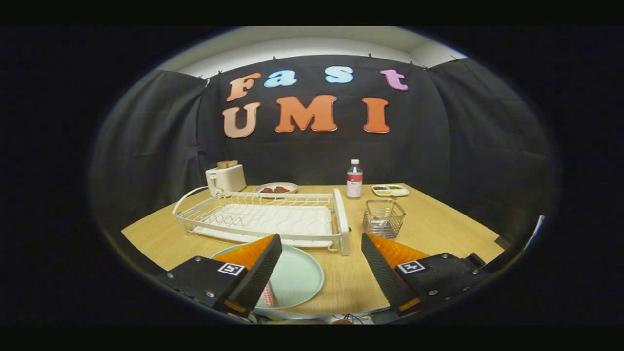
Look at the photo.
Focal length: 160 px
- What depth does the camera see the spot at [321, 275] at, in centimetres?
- 21.2 cm.
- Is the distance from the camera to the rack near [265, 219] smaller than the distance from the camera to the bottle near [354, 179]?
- Yep.
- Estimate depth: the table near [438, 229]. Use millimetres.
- 327 mm.
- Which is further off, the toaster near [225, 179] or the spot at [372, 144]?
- The spot at [372, 144].
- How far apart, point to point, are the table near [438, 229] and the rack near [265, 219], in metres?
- 0.502 m.
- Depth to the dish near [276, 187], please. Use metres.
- 0.736 m.
